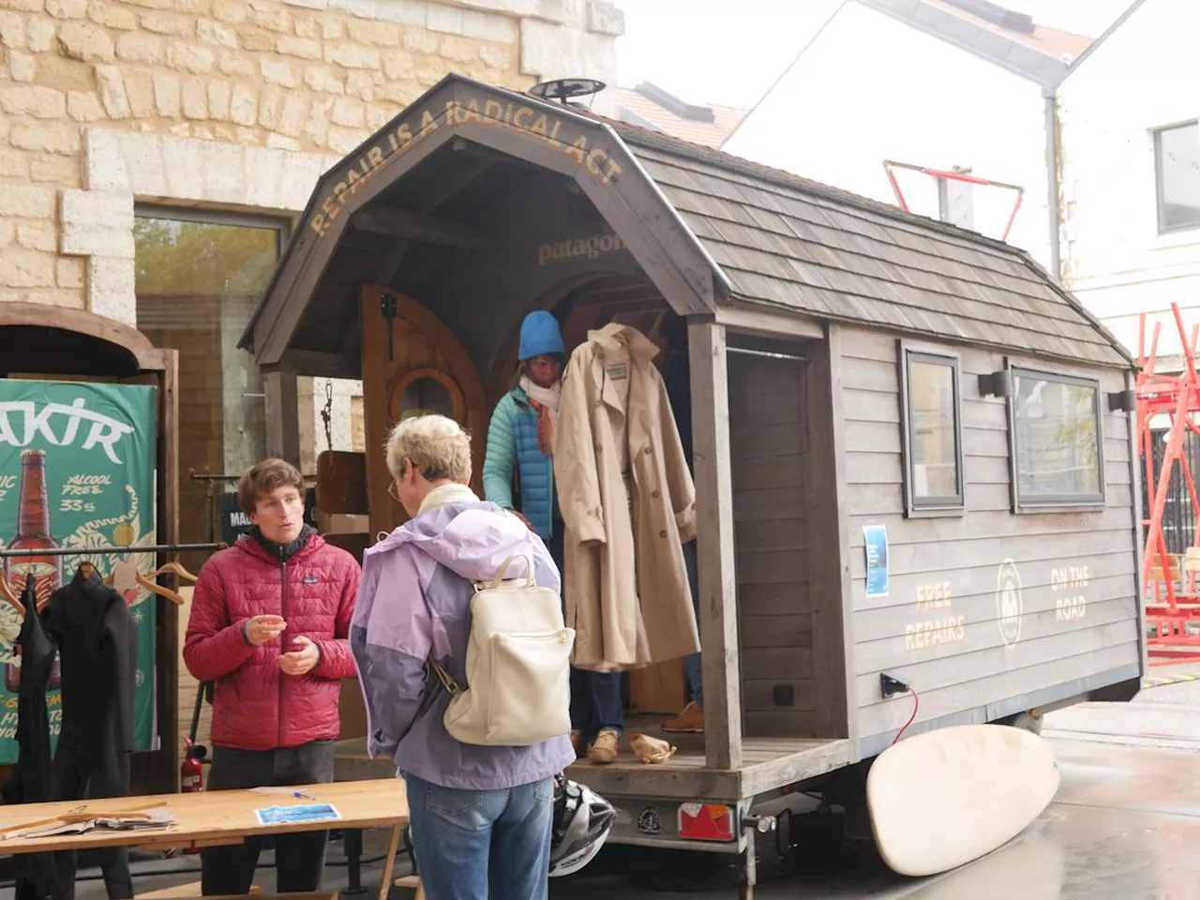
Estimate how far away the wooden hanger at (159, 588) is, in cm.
613.1
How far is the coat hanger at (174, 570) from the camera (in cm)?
623.0
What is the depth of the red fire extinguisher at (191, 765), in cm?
750.0
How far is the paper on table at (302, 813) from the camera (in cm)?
441.4
